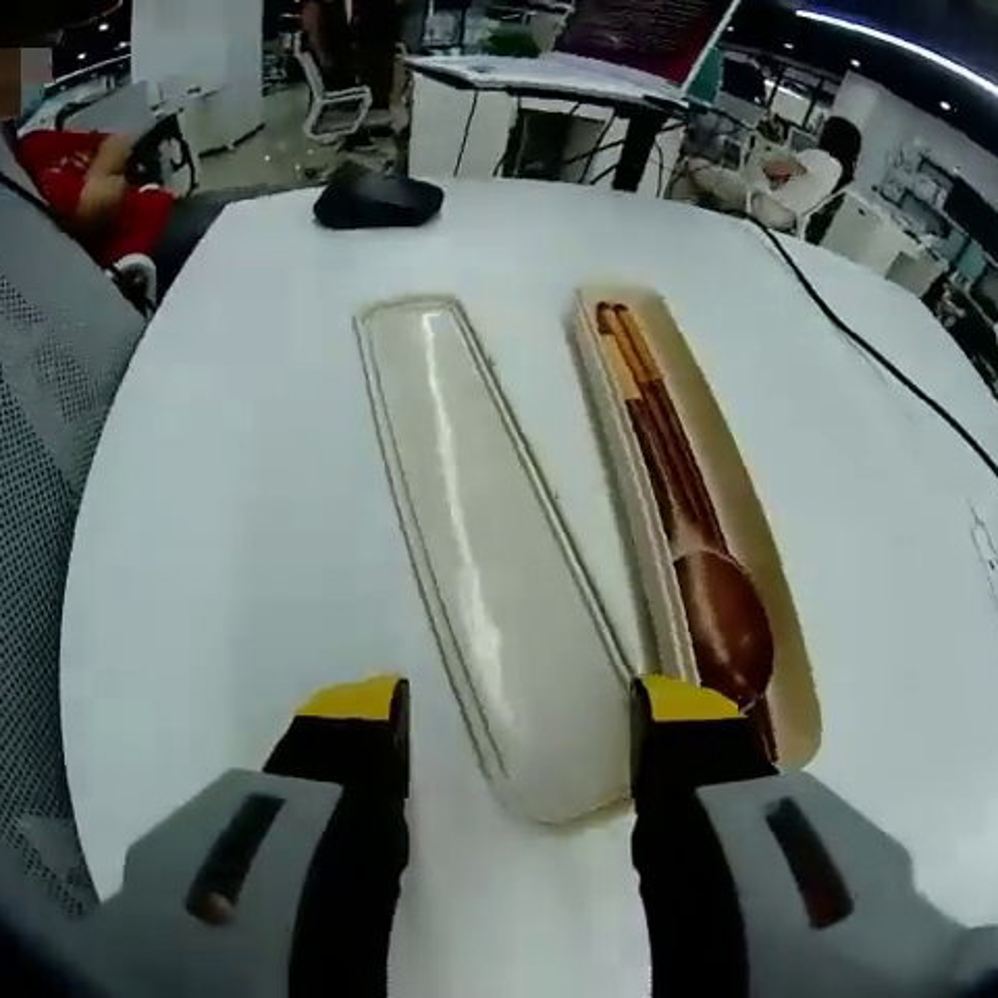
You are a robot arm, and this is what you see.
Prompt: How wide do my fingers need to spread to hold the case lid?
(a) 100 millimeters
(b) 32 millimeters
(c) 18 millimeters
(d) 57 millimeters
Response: d

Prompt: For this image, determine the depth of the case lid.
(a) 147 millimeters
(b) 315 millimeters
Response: a

